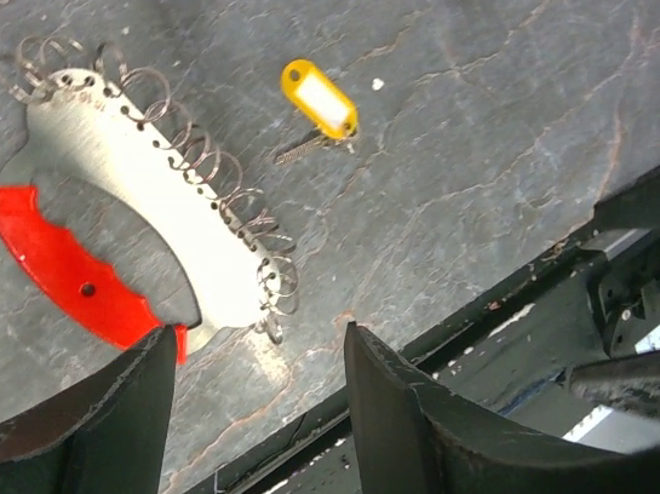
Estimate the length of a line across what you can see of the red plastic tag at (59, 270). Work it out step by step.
Real size ~ 2.6 cm
Endpoints: (41, 289), (82, 248)
Apparent size = sqrt((82 - 41)**2 + (289 - 248)**2) = 58 px
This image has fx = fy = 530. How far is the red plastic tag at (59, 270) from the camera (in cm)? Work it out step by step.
Distance from the camera = focal length * real size / apparent size = 530 * 2.6 / 58 = 23.8 cm
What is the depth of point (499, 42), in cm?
31.9
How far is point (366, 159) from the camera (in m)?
0.29
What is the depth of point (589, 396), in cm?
17.3
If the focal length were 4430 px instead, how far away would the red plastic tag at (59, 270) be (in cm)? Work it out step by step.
Distance from the camera = focal length * real size / apparent size = 4430 * 2.6 / 58 = 198.6 cm
